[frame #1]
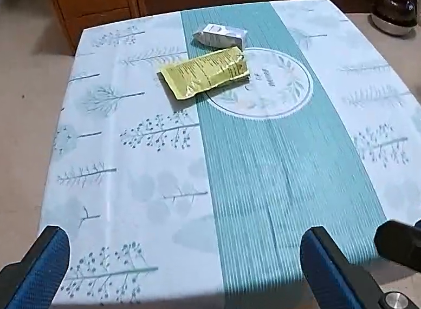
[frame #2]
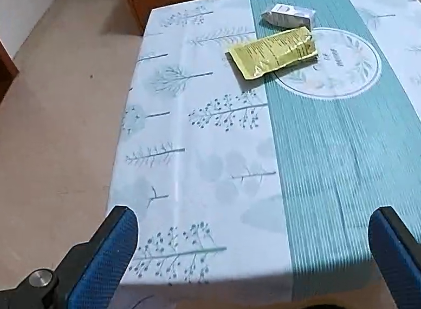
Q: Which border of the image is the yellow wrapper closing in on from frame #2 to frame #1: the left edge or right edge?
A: left edge
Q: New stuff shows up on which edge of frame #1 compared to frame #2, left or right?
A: right
